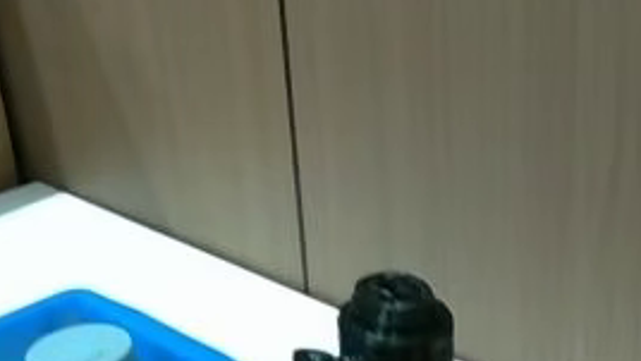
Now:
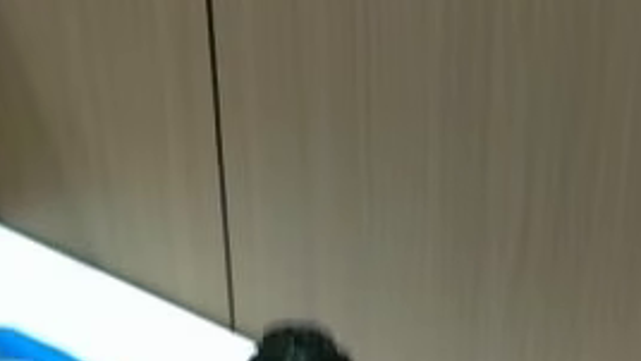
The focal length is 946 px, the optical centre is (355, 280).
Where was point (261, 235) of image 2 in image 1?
[335, 193]
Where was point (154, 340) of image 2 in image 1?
[228, 303]
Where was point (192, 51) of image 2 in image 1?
[260, 5]
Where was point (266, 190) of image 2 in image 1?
[339, 145]
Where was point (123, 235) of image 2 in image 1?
[192, 198]
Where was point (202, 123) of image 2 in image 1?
[271, 79]
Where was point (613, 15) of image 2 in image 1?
out of view
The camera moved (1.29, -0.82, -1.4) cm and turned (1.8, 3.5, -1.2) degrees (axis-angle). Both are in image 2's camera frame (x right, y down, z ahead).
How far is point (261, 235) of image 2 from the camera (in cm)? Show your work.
In image 1: (335, 193)
Lens distortion: small
With the camera's turn undone = (335, 193) rotated by (-1.8, -3.5, 1.2) degrees = (279, 222)
Disparity in x = 279 - 261 = 18 px
Pixels from centre = 279 - 355 = -76 px
Depth = (focal length * move right - pixels from centre * move ahead) / disparity = (946 * 1.29 - (-76) * (-1.4)) / 18 = (1220.34 - 106.4) / 18 = 1113.94 / 18 = 61.9 cm
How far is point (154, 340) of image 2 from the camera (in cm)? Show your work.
In image 1: (228, 303)
Lens distortion: small
With the camera's turn undone = (228, 303) rotated by (-1.8, -3.5, 1.2) degrees = (168, 330)
Disparity in x = 168 - 154 = 14 px
Pixels from centre = 168 - 355 = -187 px
Depth = (focal length * move right - pixels from centre * move ahead) / disparity = (946 * 1.29 - (-187) * (-1.4)) / 14 = (1220.34 - 261.8) / 14 = 958.54 / 14 = 68.5 cm
